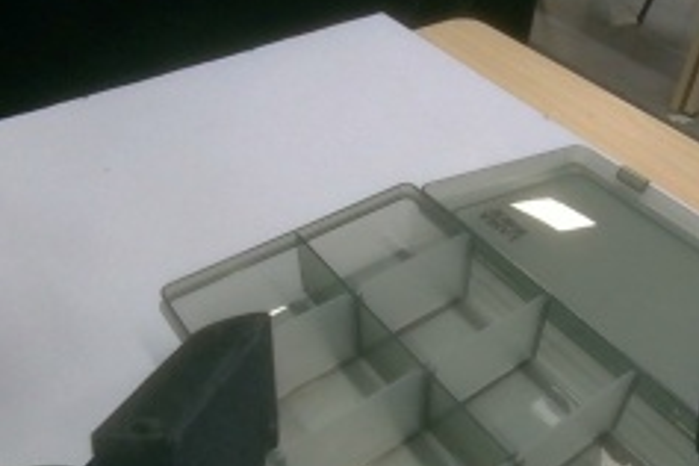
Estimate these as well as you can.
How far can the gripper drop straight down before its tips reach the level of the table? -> 5.6 inches
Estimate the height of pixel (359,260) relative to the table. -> 0.9 inches
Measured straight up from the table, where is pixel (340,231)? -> 1.4 inches
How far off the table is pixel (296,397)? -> 0.0 inches
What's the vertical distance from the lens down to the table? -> 9.1 inches
